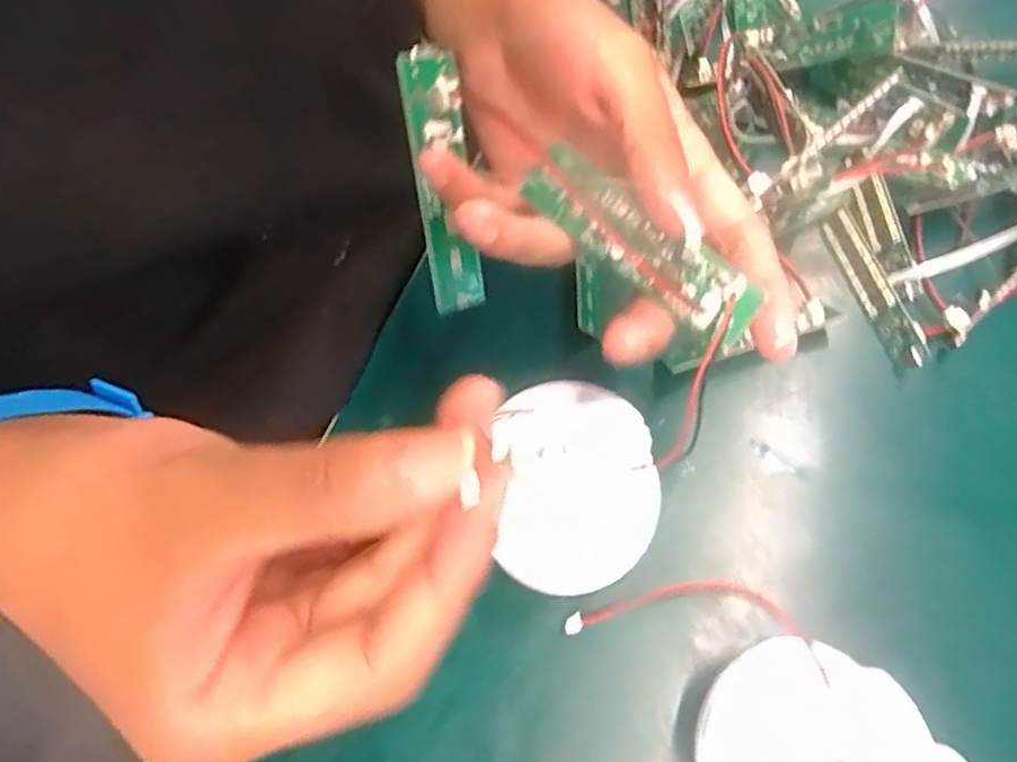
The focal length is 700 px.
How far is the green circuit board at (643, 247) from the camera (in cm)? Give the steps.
Endpoints: (535, 169), (743, 333)
Real size ≈ 8.1 cm
Apparent size = sqrt((743 - 535)^2 + (333 - 169)^2) = 265 px
Distance from the camera = focal length * real size / apparent size = 700 * 8.1 / 265 = 21.4 cm
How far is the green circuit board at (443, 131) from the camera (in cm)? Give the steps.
Endpoints: (423, 44), (464, 310)
Real size ≈ 8.7 cm
Apparent size = sqrt((464 - 423)^2 + (310 - 44)^2) = 269 px
Distance from the camera = focal length * real size / apparent size = 700 * 8.7 / 269 = 22.6 cm
